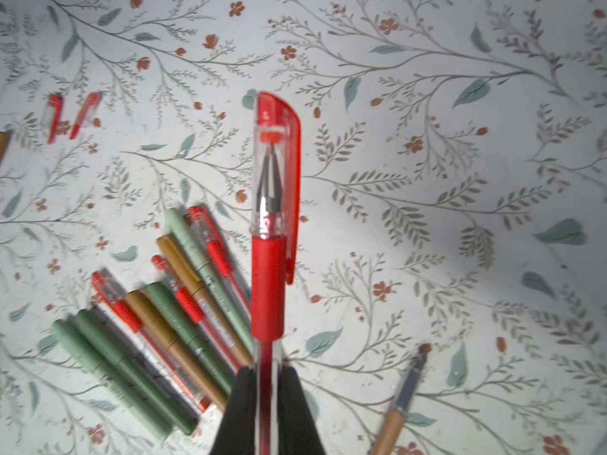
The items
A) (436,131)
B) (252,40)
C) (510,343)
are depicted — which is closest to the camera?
(510,343)

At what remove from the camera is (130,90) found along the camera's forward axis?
27.0cm

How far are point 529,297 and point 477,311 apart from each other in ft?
0.12

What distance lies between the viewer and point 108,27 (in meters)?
0.28

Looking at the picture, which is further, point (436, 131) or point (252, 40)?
point (252, 40)

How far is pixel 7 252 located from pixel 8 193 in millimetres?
59

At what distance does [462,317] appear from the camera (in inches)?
8.75

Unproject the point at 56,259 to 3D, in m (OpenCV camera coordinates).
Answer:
(-0.242, 0.030, 0.249)

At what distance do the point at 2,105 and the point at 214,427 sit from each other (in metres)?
0.39

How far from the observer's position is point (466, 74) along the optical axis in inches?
9.82

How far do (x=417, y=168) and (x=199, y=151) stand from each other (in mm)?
190

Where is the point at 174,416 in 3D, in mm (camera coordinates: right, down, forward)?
(-103, 139, 214)

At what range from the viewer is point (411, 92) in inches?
9.85

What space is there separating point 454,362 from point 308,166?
0.18 meters

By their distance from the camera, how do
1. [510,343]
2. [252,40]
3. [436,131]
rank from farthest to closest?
[252,40] > [436,131] > [510,343]

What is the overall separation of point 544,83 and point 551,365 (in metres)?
0.20

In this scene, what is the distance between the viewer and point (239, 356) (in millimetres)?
218

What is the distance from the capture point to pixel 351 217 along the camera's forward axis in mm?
238

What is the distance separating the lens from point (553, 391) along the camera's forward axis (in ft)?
0.70

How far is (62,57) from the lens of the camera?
28.3 cm

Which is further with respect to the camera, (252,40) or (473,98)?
(252,40)

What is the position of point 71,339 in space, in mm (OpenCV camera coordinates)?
(-202, 91, 225)
